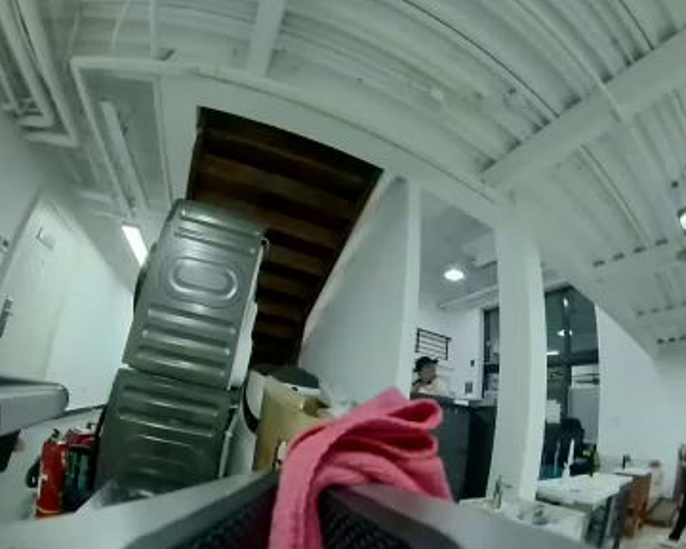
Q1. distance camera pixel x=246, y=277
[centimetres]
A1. 129 cm

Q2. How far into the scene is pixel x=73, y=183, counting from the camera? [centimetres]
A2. 204 cm

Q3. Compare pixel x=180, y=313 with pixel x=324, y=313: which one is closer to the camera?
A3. pixel x=180, y=313

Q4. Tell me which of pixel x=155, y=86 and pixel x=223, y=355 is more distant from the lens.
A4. pixel x=155, y=86

